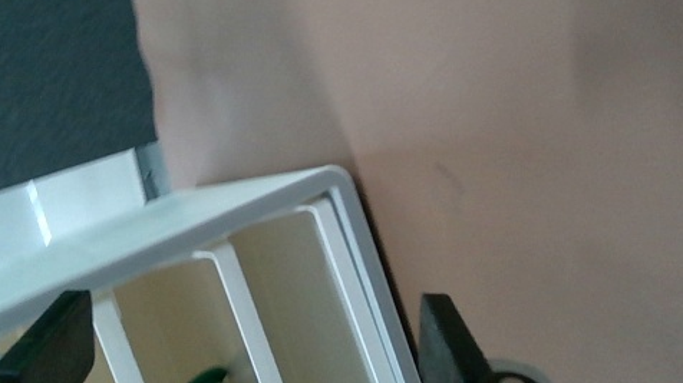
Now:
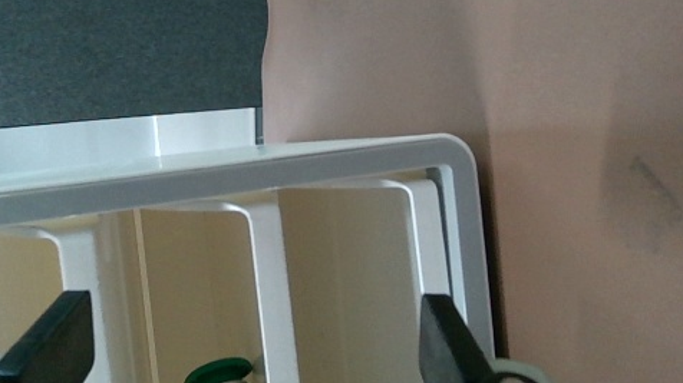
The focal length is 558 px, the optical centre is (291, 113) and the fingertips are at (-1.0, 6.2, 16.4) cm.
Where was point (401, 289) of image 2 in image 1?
[324, 283]
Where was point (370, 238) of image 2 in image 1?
[296, 251]
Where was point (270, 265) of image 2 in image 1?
[237, 291]
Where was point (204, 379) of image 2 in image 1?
out of view
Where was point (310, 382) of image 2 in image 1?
[284, 369]
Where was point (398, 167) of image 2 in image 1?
[304, 195]
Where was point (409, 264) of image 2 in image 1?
[326, 264]
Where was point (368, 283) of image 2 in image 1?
[301, 284]
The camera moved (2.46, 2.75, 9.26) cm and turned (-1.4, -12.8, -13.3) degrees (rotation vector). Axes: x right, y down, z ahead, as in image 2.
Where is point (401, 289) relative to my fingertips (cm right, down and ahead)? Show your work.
Same point in image 1: (324, 283)
Lens distortion: small, but the parallax is too slight for a reliable depth
Depth by eye ≈ 24.0 cm
Right of the camera = (x - centre x) × depth / focal length = (401 - 291) × 24.0 / 558 = 4.7 cm
Down from the camera = (y - centre y) × depth / focal length = (289 - 113) × 24.0 / 558 = 7.6 cm
From the fingertips = (right, down, depth) - fingertips = (4.7, 7.6, 24.0) - (-1.0, 6.2, 16.4) = (5.7, 1.4, 7.6) cm
Between the fingers? no
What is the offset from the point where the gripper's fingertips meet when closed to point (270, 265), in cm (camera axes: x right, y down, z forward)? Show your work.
Same point in image 1: (237, 291)
Lens distortion: small
With the camera's turn undone = (237, 291) rotated by (1.4, 12.8, 13.3) degrees = (323, 273)
Disparity in x = 323 - 270 = 53 px
Pixels from centre = 323 - 291 = 32 px
Depth = (focal length × move right - pixels from centre × move ahead) / disparity = (558 × 2.46 - 32 × 9.26) / 53 = (1372.68 - 296.32) / 53 = 1076.36 / 53 = 20.3 cm
Right of the camera = (x - centre x) × depth / focal length = (270 - 291) × 20.3 / 558 = -0.8 cm
Down from the camera = (y - centre y) × depth / focal length = (265 - 113) × 20.3 / 558 = 5.5 cm
From the fingertips = (right, down, depth) - fingertips = (-0.8, 5.5, 20.3) - (-1.0, 6.2, 16.4) = (0.2, -0.7, 3.9) cm
Between the fingers? no
